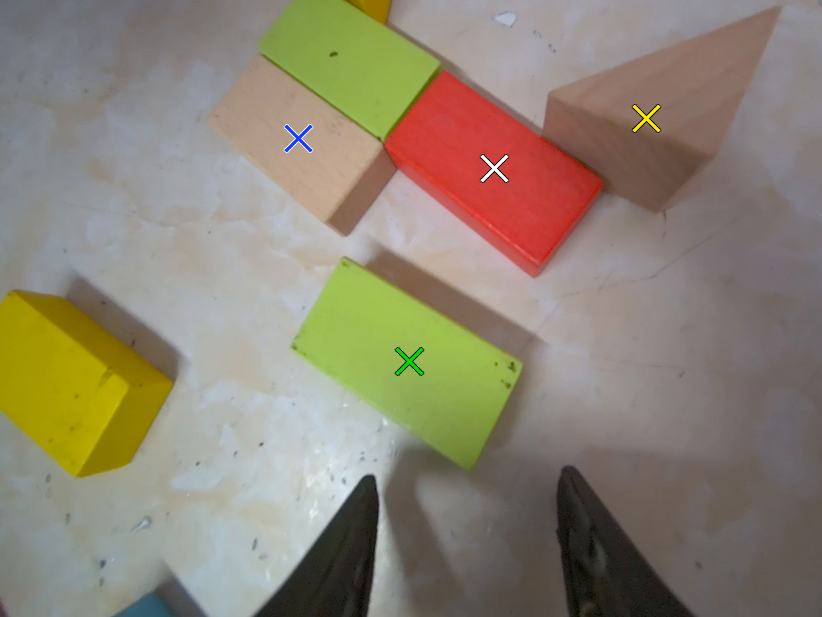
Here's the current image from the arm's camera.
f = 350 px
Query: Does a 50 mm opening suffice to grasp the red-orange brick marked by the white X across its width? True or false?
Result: true
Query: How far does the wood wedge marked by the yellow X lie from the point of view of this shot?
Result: Looks like 81 mm.
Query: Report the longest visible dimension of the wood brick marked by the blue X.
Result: My estimate is 61 mm.
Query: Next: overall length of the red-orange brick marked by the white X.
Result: Approximately 59 mm.
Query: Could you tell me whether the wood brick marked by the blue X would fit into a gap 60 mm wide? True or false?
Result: true
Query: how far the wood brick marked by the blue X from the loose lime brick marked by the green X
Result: Looks like 76 mm.
